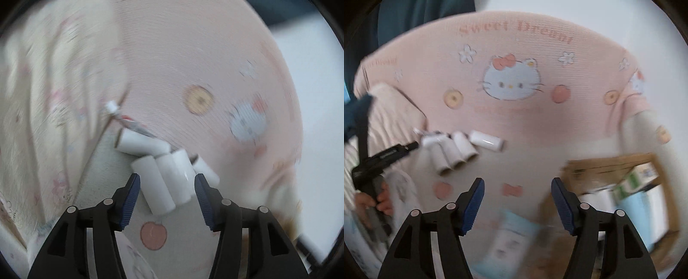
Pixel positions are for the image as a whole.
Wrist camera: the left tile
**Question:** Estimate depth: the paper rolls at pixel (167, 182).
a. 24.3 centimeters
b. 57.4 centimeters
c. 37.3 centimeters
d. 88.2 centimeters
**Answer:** a. 24.3 centimeters

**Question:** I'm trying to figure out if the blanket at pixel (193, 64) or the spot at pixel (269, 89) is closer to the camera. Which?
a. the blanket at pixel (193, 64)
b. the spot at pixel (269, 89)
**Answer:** a. the blanket at pixel (193, 64)

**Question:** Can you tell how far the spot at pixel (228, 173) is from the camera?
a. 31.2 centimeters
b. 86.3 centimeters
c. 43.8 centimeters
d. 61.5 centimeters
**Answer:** c. 43.8 centimeters

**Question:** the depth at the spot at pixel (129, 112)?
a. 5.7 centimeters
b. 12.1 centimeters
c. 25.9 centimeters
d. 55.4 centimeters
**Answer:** c. 25.9 centimeters

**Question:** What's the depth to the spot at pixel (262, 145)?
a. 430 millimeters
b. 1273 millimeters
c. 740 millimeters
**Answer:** a. 430 millimeters

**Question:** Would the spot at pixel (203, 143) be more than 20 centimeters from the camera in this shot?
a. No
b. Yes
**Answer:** b. Yes

